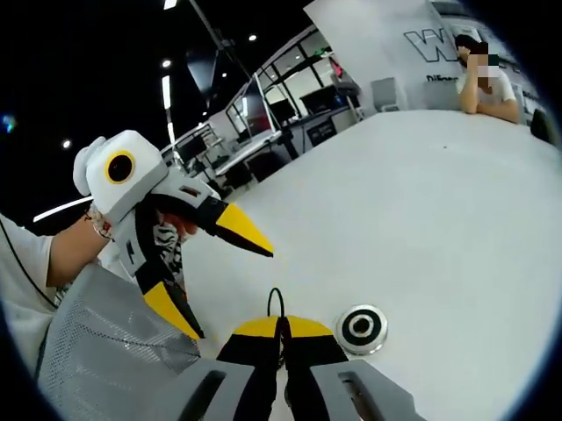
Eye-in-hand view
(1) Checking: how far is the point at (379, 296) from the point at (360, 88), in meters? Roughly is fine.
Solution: 2.48 meters
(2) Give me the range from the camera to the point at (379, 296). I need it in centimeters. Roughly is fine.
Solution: 14 centimeters
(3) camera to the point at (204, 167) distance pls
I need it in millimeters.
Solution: 3384 millimeters
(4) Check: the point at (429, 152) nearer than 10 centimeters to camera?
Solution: no
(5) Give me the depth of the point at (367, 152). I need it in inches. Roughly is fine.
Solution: 16 inches
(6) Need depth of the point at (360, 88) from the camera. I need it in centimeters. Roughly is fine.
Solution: 170 centimeters
